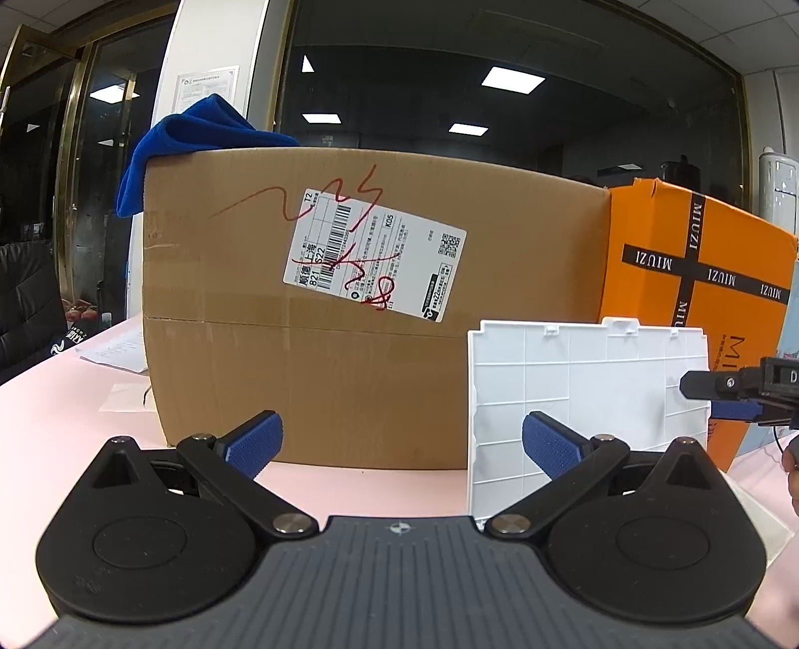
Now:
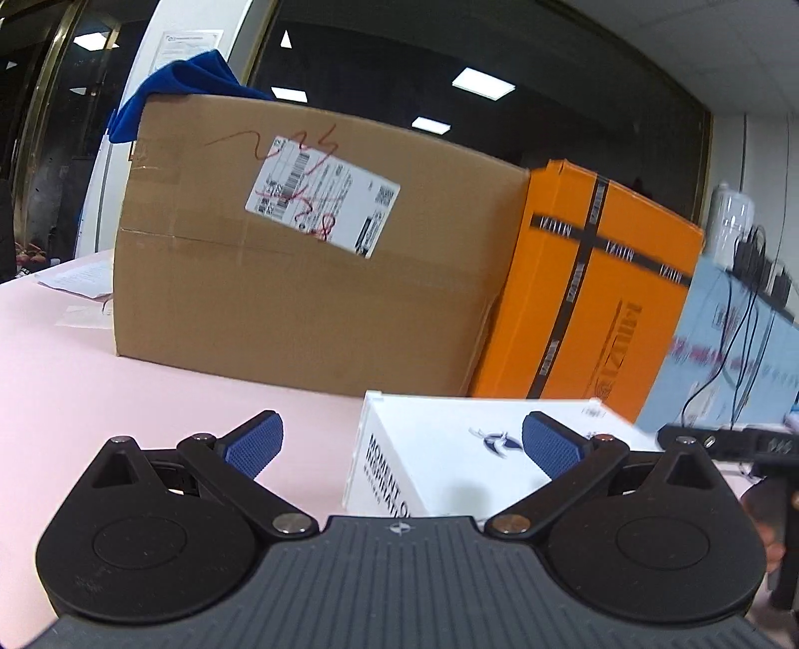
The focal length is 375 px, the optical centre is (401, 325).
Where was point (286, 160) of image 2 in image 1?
[322, 216]
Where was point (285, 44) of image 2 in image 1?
[306, 68]
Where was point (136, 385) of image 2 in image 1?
hidden
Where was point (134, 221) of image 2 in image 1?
[158, 307]
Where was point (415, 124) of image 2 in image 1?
[451, 131]
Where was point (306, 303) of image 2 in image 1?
[372, 381]
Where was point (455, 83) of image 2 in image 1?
[484, 83]
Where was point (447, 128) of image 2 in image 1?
[483, 131]
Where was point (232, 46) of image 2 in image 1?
[251, 80]
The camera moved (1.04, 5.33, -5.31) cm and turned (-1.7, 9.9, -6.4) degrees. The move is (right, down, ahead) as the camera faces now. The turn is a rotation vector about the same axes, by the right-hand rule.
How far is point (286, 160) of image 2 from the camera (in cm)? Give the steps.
Same point in image 1: (322, 216)
Lens distortion: too large to triangulate
Depth by eye: about 30.9 cm
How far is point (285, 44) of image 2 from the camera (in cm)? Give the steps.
Same point in image 1: (306, 68)
Lens distortion: too large to triangulate
Depth by eye: about 269.3 cm
